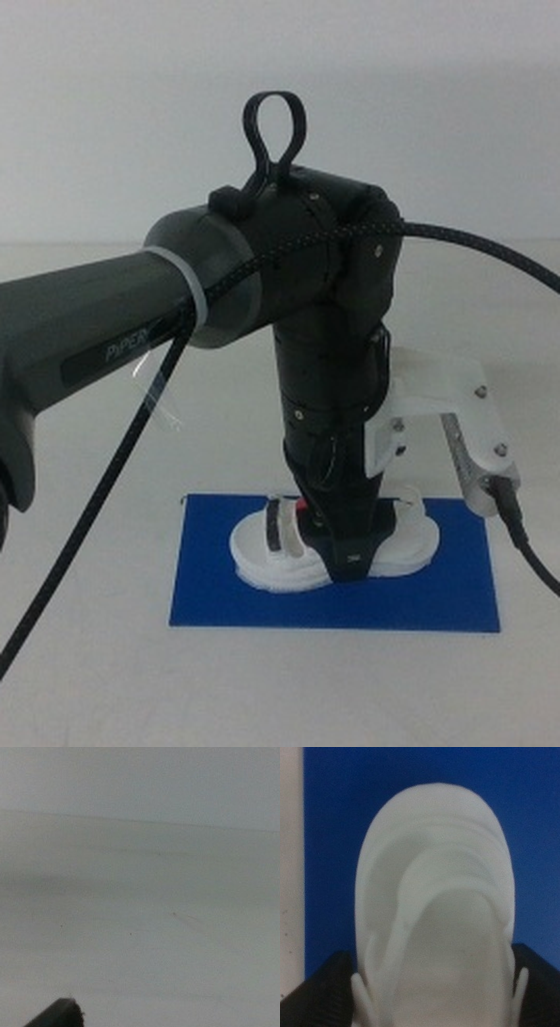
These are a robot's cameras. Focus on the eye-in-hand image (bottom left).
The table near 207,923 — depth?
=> 43.4 centimeters
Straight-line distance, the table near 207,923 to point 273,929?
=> 6.0 centimeters
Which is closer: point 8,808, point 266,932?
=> Point 266,932
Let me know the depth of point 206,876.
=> 51.6 centimeters
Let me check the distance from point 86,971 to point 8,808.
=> 35.8 centimeters
